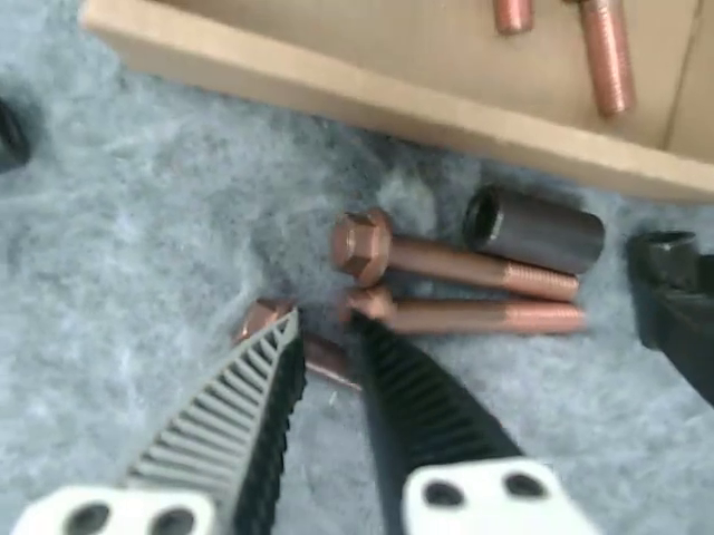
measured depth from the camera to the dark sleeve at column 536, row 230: 13 cm
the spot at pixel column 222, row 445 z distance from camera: 9 cm
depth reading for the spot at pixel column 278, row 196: 12 cm
